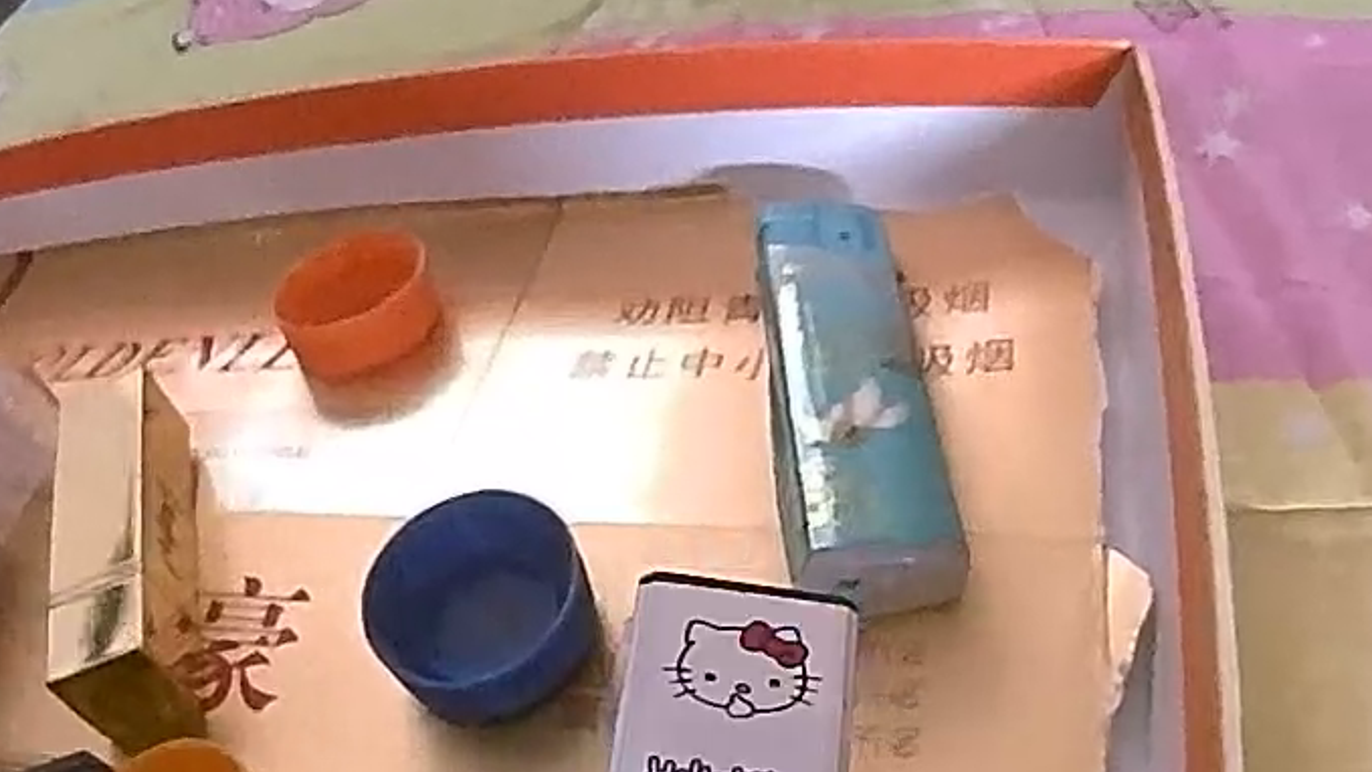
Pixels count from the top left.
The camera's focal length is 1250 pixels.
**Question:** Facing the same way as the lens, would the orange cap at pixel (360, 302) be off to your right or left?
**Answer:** left

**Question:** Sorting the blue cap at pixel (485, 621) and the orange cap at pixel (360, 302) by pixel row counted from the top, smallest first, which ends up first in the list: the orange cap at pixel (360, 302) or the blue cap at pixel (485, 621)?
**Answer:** the orange cap

